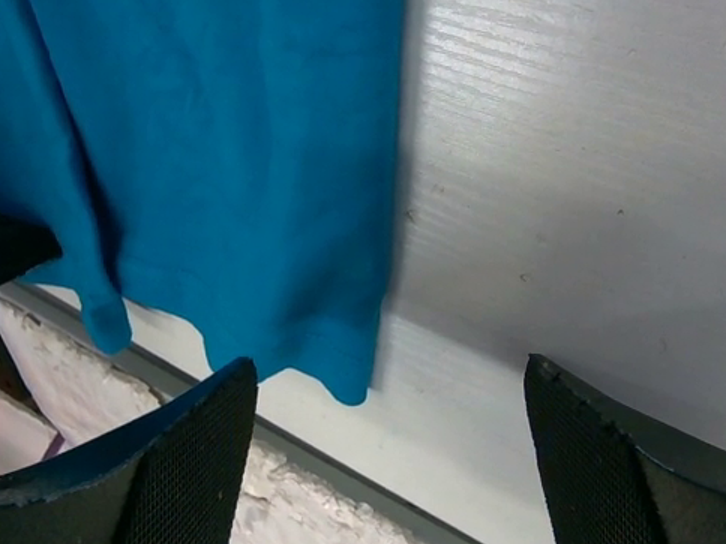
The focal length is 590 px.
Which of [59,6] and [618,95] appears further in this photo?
[59,6]

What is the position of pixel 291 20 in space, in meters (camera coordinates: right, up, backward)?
(-0.015, 0.053, -0.125)

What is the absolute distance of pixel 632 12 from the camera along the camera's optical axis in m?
0.098

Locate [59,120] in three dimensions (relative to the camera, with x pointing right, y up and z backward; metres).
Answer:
(-0.096, 0.048, -0.192)

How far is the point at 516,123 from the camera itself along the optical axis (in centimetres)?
11.9

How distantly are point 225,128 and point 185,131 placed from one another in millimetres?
19

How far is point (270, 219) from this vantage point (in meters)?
0.156

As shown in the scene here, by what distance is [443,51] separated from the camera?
0.395ft

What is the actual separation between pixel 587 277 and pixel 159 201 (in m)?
0.131

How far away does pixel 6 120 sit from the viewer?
21.7 centimetres

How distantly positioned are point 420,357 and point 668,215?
80 mm

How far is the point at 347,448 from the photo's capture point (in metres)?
0.213

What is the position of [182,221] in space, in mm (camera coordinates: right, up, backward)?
(-56, 16, -187)

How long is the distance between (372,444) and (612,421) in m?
0.118

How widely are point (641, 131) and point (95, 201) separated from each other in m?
0.173

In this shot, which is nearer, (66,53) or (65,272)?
(66,53)

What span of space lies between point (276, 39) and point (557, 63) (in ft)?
0.194

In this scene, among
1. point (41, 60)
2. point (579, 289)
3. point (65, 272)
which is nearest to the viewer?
point (579, 289)

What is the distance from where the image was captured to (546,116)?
11.4cm

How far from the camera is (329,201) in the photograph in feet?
0.476

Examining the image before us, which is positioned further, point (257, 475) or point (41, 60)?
point (257, 475)

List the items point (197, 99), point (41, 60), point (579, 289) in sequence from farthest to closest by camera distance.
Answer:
1. point (41, 60)
2. point (197, 99)
3. point (579, 289)

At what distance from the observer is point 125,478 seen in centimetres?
8.0
